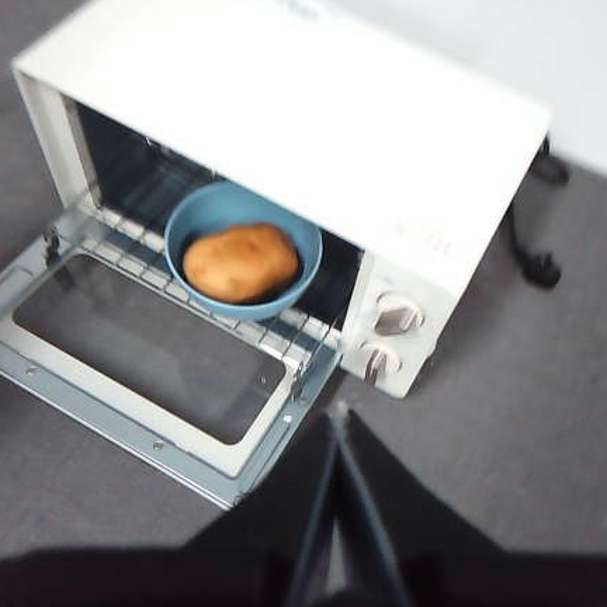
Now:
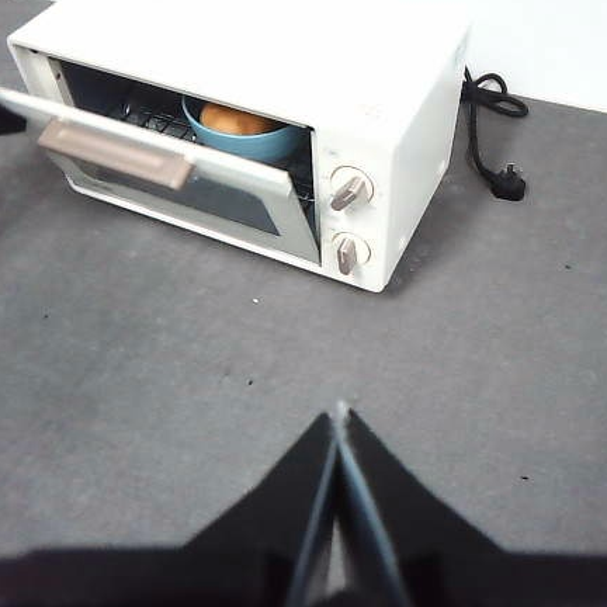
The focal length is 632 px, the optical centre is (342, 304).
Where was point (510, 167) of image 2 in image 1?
[547, 257]
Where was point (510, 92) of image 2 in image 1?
[552, 150]
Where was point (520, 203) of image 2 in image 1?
[551, 293]
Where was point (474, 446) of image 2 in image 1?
hidden
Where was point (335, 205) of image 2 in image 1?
[377, 331]
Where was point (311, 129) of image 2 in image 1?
[362, 251]
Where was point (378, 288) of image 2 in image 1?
[401, 394]
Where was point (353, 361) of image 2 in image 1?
hidden
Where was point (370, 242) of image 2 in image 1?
[404, 357]
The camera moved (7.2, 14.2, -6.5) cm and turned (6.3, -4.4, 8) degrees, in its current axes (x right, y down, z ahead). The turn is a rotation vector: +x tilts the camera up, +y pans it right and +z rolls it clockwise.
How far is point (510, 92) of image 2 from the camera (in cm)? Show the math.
In image 1: (552, 150)
Lens distortion: small
Corrected for the turn = (552, 150) rotated by (-6.3, 4.4, -8) degrees = (583, 188)
Parallax in y = 188 - 92 = 96 px
Pixels from centre = 188 - 304 = -116 px
Depth = (focal length · move down - pixels from centre · move ahead) / parallax = (632 · 14.2 - (-116) · (-6.5)) / 96 = (8974.4 - 754) / 96 = 8220.4 / 96 = 85.6 cm
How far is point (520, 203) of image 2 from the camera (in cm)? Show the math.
In image 1: (551, 293)
Lens distortion: small
Corrected for the turn = (551, 293) rotated by (-6.3, 4.4, -8) degrees = (608, 330)
Parallax in y = 330 - 203 = 127 px
Pixels from centre = 330 - 304 = 26 px
Depth = (focal length · move down - pixels from centre · move ahead) / parallax = (632 · 14.2 - 26 · (-6.5)) / 127 = (8974.4 - (-169)) / 127 = 9143.4 / 127 = 72.0 cm
